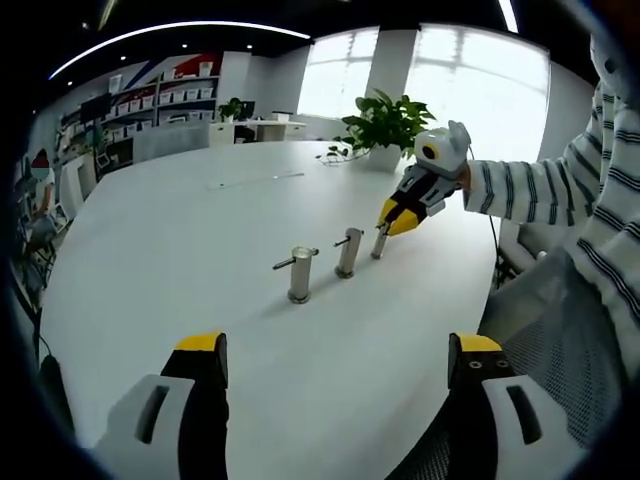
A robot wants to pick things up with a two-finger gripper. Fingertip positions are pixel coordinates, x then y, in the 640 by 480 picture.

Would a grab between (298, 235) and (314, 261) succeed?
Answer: No

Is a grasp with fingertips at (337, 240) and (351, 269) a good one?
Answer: Yes

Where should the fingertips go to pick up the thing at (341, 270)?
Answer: [[327, 245], [370, 258]]

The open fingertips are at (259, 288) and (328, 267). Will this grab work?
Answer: Yes

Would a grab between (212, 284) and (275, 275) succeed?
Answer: No

